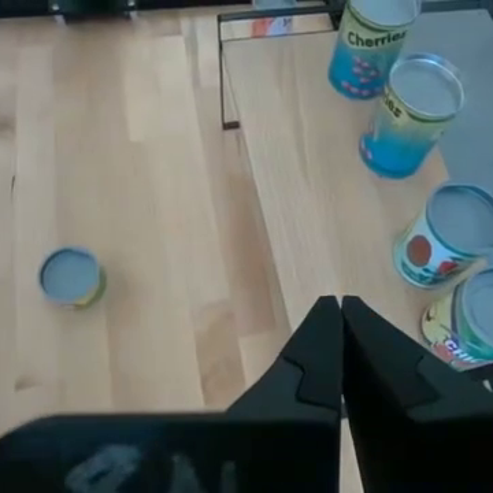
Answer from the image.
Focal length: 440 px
1. Do you know how wide the tuna can at <453, 232> is? No need to be exact. Tell me briefly.
About 5 cm, judging by the image.
2. Camera-to-tuna can at <453, 232> range? No need to be exact. Tell me briefly.
Looks like 34 cm.
3. What's your best estimate of how long the tuna can at <453, 232> is? No need to be exact. Tell me briefly.
Roughly 10 cm at its longest.
